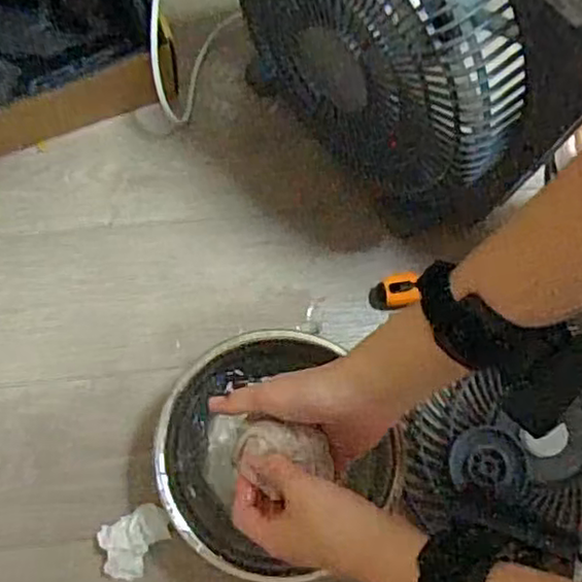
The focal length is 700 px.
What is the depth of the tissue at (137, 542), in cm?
59.2
